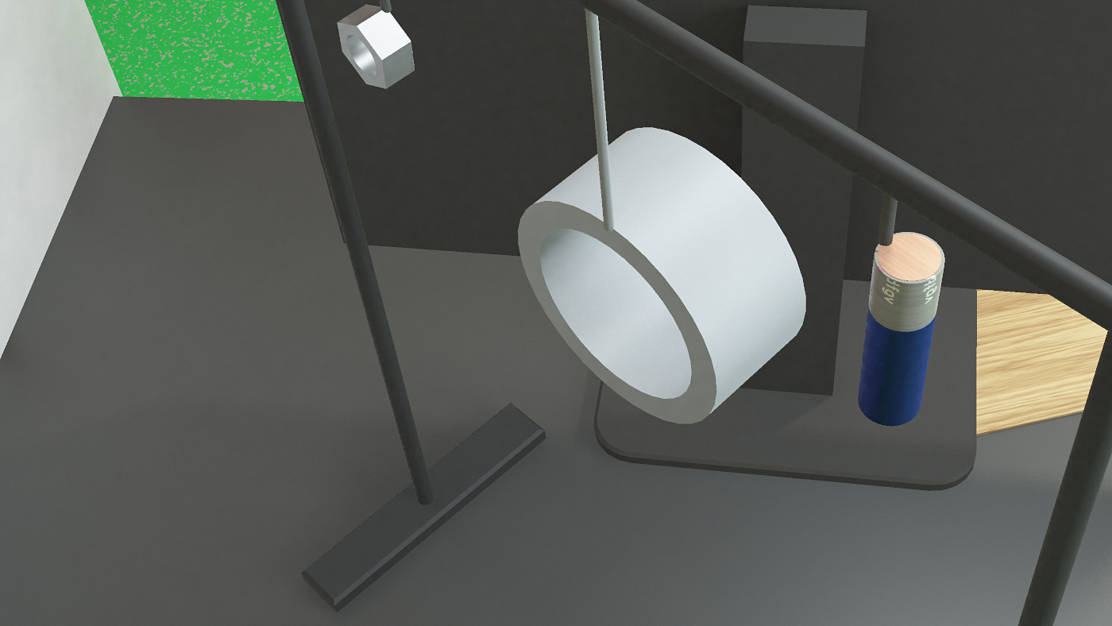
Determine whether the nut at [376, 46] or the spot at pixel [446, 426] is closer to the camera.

The nut at [376, 46]

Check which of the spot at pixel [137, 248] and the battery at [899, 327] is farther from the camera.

The spot at pixel [137, 248]

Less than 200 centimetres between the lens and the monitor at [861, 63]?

Yes

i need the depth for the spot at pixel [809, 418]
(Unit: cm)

91.7 centimetres

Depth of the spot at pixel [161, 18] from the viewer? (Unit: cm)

252.8 centimetres

